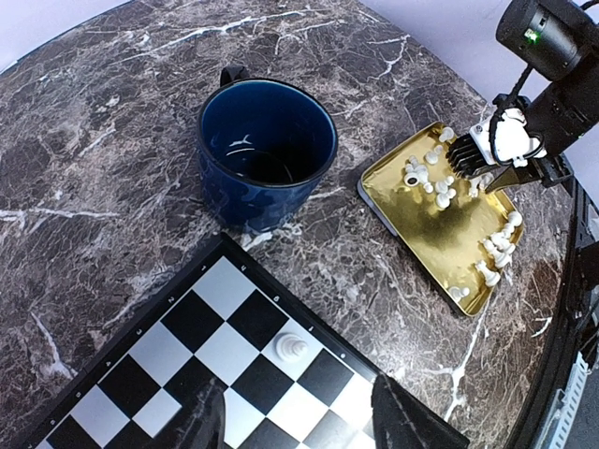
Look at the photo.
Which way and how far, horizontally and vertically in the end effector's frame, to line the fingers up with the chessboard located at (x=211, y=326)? In the end effector's frame, pointing the fingers straight at the chessboard located at (x=211, y=326) calls for a shift of 5.7 centimetres to the left and 5.7 centimetres down.
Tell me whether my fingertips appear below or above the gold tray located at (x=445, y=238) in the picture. In the picture, the fingertips are below the gold tray located at (x=445, y=238).
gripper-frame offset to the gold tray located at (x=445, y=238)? In the end effector's own frame, reaching the gold tray located at (x=445, y=238) takes a move of 15.2 centimetres to the right, 4.5 centimetres down and 20.6 centimetres forward.
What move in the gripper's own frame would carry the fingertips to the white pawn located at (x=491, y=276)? The TCP reaches the white pawn located at (x=491, y=276) after a tool-frame translation of 19.8 centimetres to the right, 7.2 centimetres down and 17.2 centimetres forward.
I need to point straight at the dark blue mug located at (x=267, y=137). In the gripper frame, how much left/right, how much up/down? To center the dark blue mug located at (x=267, y=137) on the tool axis, the gripper moves 2.3 centimetres to the left and 4.9 centimetres up.
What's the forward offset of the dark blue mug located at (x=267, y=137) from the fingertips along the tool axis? The dark blue mug located at (x=267, y=137) is 20.0 centimetres ahead.
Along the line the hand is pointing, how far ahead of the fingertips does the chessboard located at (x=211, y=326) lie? Approx. 9.5 centimetres.
